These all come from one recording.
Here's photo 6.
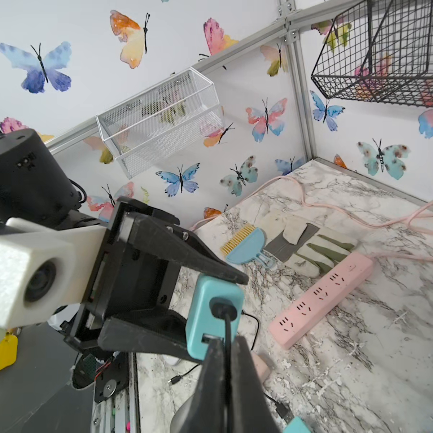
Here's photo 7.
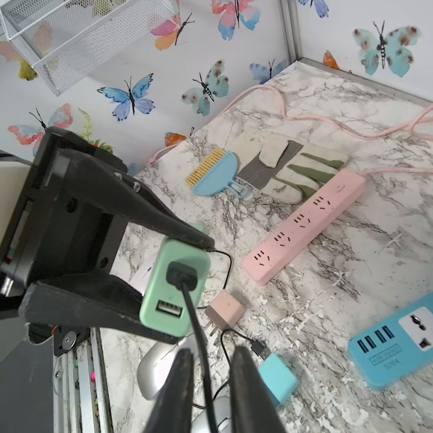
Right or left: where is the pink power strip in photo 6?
Right
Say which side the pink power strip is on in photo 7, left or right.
Right
